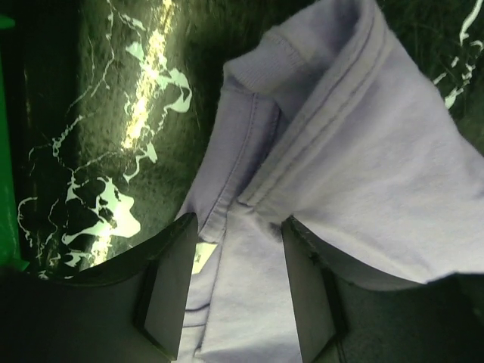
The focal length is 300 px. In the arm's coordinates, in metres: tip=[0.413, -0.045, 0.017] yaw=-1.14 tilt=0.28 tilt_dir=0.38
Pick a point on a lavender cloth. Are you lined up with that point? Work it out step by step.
Lavender cloth: pixel (335, 136)
Where the gripper would land: (239, 222)
Offset right in the picture ≈ 0.038 m
Offset up in the picture ≈ 0.050 m
Picture right, in the arm's axes = (cos(yaw), sin(yaw)) = (cos(-1.14), sin(-1.14)) = (0.418, -0.909)
Picture up, in the arm's axes = (-sin(yaw), cos(yaw)) = (0.909, 0.418)
Move = offset right · picture right + offset up · picture up = 0.038 · (0.418, -0.909) + 0.050 · (0.909, 0.418) = (0.061, -0.014) m
New position = tip + move = (0.413, -0.045) + (0.061, -0.014) = (0.474, -0.059) m
Length of the move = √(0.061² + (-0.014)²) = 0.063 m
Lined up (within 0.02 m)? 0.063 ≥ 0.02, so no
